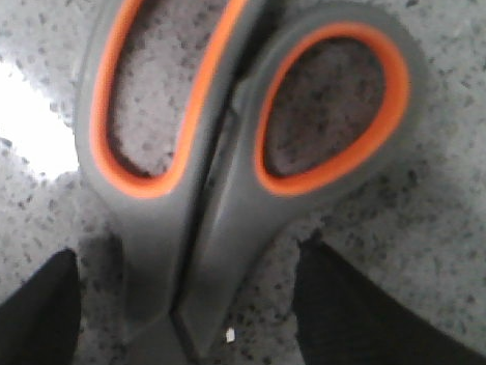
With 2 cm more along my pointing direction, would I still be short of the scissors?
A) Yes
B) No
B)

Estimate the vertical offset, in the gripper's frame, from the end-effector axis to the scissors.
0.5 cm up.

